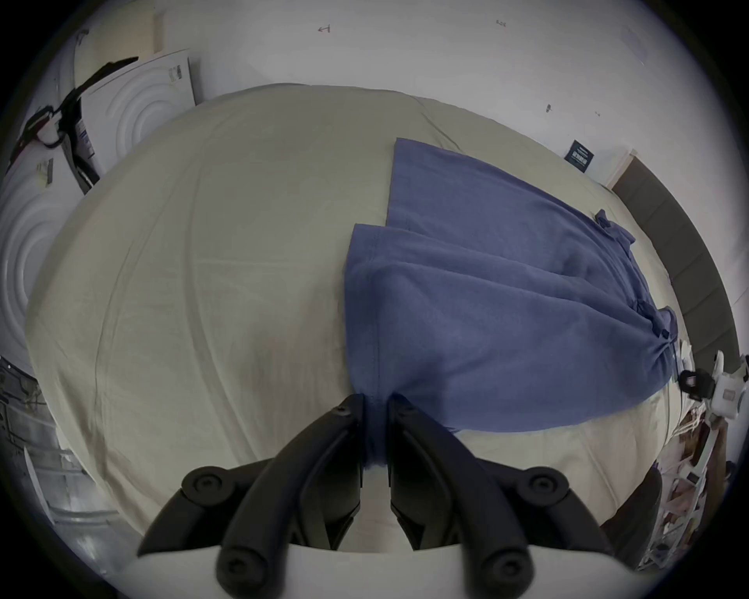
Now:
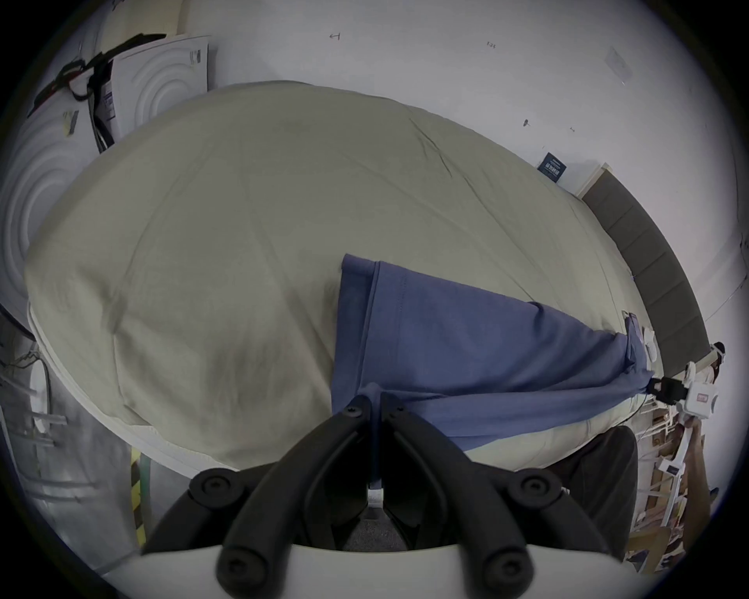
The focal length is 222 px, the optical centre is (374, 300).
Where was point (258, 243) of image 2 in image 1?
[220, 392]
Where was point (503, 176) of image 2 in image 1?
[540, 185]
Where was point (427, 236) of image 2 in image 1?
[452, 343]
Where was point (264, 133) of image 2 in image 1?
[231, 176]
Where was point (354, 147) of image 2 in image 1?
[345, 180]
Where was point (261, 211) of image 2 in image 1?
[218, 335]
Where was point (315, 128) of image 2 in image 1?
[296, 154]
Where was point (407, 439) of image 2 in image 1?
on the gripper
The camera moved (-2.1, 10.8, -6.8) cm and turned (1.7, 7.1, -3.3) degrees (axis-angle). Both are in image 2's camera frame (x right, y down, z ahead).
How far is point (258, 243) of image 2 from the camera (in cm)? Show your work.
Match in image 1: (220, 392)
Lens distortion: too large to triangulate
Depth ≈ 17.0 cm
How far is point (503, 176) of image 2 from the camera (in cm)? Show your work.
Match in image 1: (540, 185)
Lens distortion: too large to triangulate
Depth ≈ 44.1 cm
